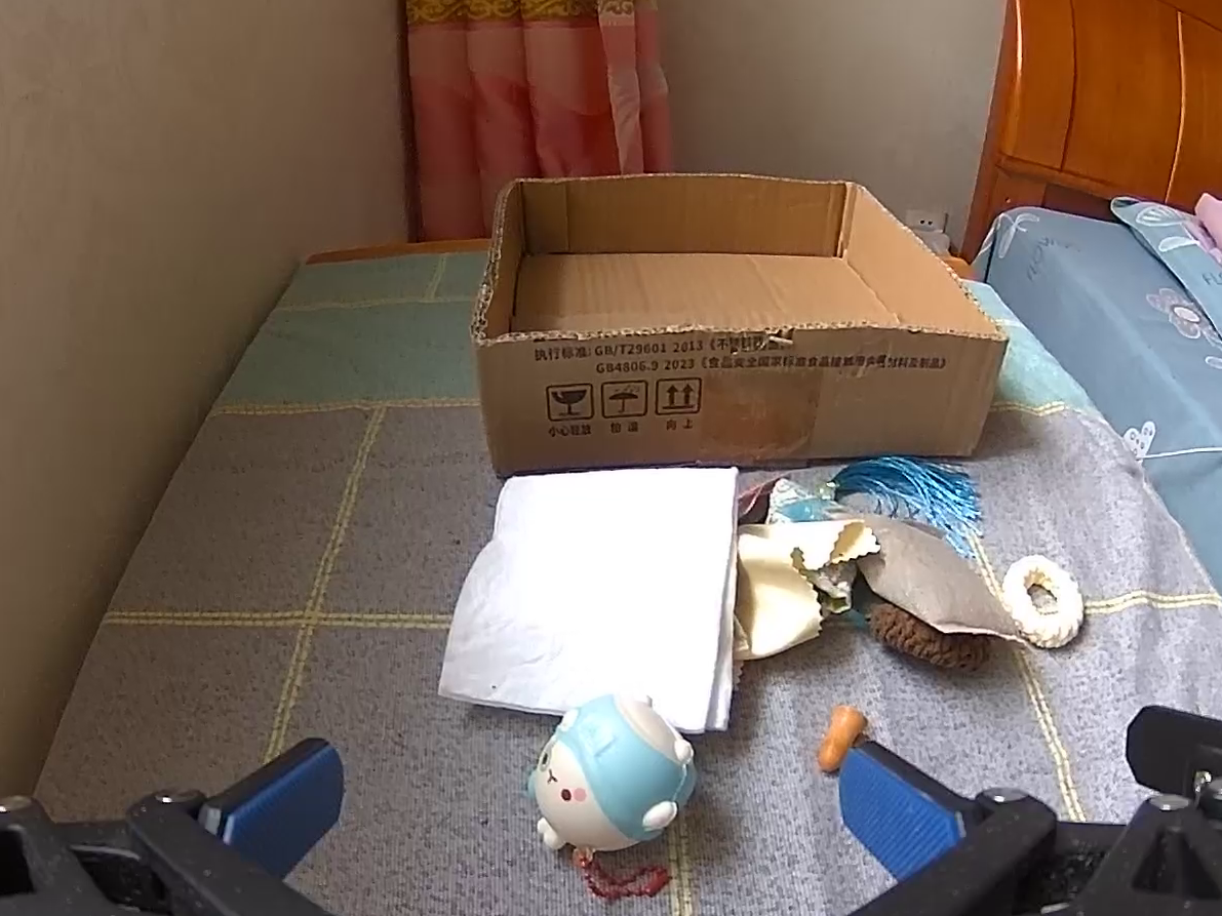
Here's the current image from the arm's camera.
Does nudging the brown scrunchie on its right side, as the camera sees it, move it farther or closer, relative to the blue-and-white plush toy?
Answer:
Closer.
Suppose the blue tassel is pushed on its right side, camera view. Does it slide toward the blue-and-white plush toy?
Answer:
Yes.
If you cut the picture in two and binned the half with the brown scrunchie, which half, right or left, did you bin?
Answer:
Right.
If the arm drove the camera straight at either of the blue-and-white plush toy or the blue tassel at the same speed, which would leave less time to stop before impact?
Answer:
The blue-and-white plush toy.
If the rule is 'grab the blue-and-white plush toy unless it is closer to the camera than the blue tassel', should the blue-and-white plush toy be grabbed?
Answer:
No.
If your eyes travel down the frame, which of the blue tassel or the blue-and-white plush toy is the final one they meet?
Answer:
The blue-and-white plush toy.
